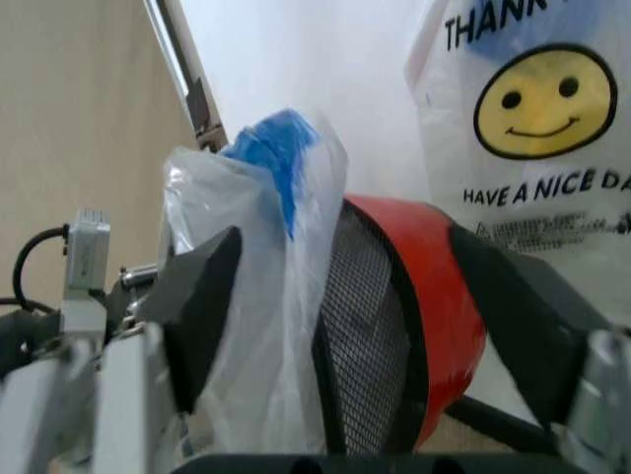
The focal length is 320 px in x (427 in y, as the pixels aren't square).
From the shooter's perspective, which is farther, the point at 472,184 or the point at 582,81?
the point at 472,184

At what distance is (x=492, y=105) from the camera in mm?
361

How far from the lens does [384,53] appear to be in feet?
1.488

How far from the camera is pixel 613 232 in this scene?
0.320 meters

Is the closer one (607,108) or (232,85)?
(607,108)

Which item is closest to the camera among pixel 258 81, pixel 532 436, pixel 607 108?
pixel 607 108

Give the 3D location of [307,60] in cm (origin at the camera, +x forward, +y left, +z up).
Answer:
(57.7, 1.0, 24.1)

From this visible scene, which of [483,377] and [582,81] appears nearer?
[582,81]

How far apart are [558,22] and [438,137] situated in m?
0.156

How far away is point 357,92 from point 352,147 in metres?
0.076

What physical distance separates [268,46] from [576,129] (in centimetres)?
53.0

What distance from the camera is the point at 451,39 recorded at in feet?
1.200

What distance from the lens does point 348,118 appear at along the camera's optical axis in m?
0.551

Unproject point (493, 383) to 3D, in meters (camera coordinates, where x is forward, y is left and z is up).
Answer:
(0.517, -0.294, -0.177)

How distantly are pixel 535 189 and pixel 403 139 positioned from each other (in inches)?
7.17

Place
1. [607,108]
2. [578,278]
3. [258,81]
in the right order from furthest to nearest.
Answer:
[258,81], [578,278], [607,108]

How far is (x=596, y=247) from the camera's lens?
0.337m

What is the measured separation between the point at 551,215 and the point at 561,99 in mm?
98

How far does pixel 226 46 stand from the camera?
772mm

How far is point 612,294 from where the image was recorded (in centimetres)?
34.2

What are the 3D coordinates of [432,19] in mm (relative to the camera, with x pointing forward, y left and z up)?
(379, -143, 196)

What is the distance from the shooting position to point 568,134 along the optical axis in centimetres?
31.5

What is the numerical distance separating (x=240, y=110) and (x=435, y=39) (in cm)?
56.6
